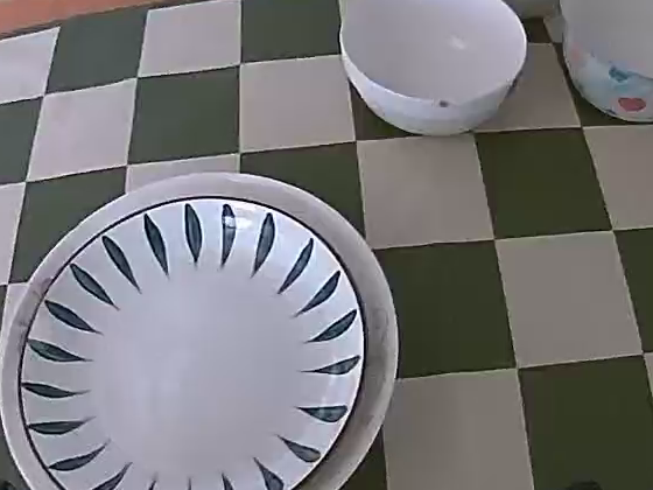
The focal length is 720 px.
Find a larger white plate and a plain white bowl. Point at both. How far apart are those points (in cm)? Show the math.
Larger white plate: pixel (197, 350), depth ≈ 37.6 cm
Plain white bowl: pixel (430, 46), depth ≈ 44.6 cm
Difference in the image plane ≈ 23.6 cm
Depth difference = 44.6 − 37.6 = 7.0 cm
Distance = √(difference in the image plane² + depth difference²) = √(23.6² + 7.0²) = 24.6 cm
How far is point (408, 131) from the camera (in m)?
0.430
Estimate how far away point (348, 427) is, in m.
0.322
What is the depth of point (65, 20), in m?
0.539
